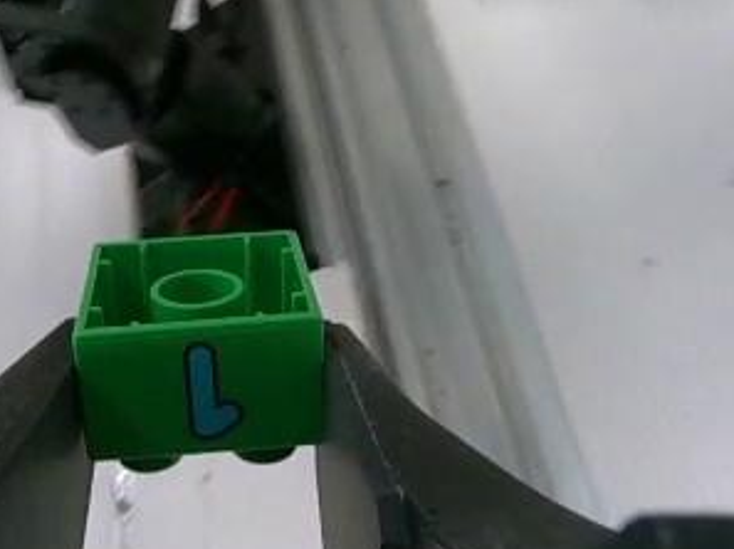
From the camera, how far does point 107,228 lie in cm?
54.9

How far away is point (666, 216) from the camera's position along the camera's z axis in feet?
1.16

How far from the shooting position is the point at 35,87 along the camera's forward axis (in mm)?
398

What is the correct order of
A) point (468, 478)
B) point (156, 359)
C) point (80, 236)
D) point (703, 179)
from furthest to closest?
point (80, 236)
point (703, 179)
point (156, 359)
point (468, 478)

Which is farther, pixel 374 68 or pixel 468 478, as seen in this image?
pixel 374 68

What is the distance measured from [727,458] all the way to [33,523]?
10.13 inches

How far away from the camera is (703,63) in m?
0.37

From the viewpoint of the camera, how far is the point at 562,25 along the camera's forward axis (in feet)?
1.35

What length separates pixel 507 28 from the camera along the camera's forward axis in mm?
429

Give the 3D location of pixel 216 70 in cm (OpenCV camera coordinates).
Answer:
(-7.2, -9.7, 45.4)

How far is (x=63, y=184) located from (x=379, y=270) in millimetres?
263

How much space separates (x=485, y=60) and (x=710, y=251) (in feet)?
0.46

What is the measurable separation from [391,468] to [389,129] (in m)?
0.38

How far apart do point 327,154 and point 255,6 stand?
12.2 centimetres

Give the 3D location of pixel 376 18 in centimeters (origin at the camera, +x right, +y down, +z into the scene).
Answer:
(0.4, -13.2, 49.8)

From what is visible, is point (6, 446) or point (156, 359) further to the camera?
point (156, 359)

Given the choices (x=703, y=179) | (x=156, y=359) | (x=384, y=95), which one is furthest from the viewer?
(x=384, y=95)

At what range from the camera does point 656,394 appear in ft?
1.09

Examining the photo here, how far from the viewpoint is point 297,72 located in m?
0.50

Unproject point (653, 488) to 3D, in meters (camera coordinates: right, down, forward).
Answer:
(0.088, 0.066, 0.321)

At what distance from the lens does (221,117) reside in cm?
45.9

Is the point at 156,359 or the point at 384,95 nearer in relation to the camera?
the point at 156,359

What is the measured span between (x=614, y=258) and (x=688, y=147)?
0.155ft
